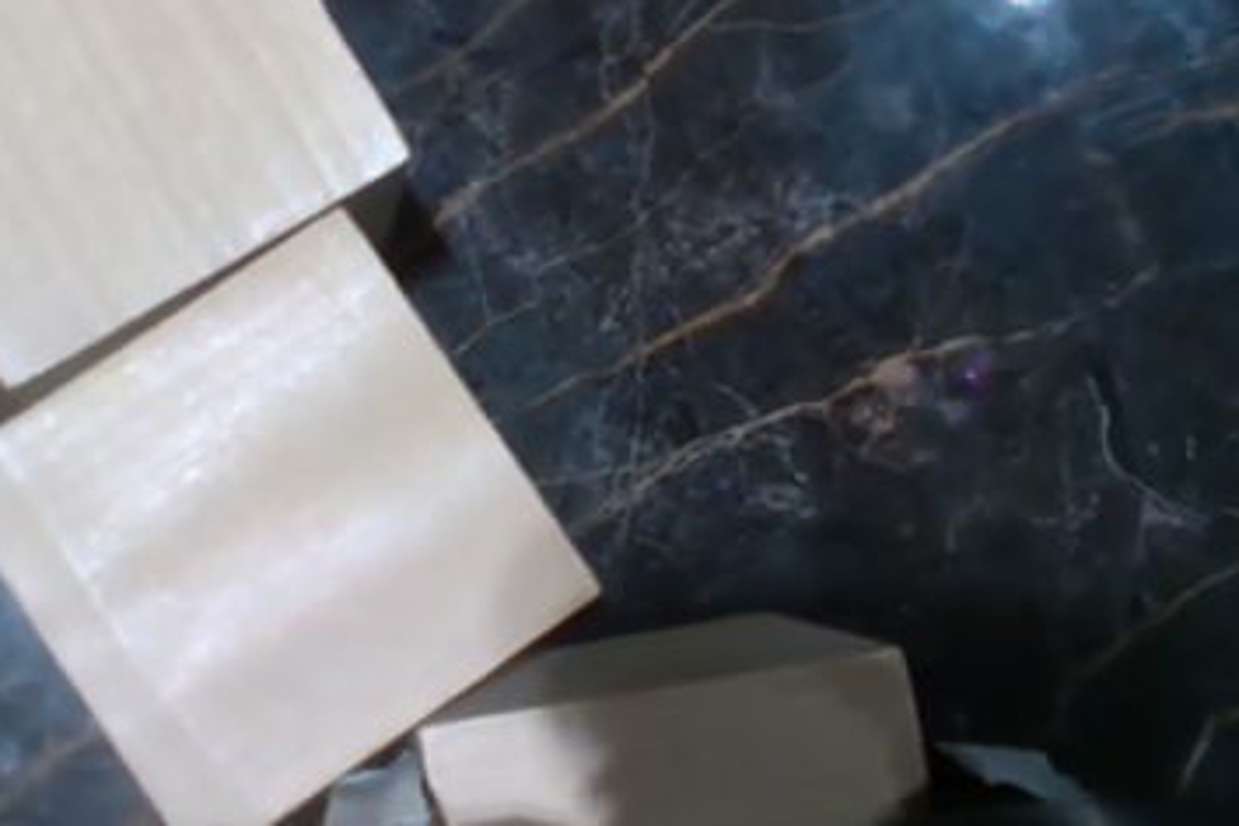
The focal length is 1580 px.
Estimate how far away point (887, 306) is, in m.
0.26
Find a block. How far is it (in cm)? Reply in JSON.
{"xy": [253, 509], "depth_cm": 19.4}
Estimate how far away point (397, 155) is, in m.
0.20
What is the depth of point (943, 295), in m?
0.26
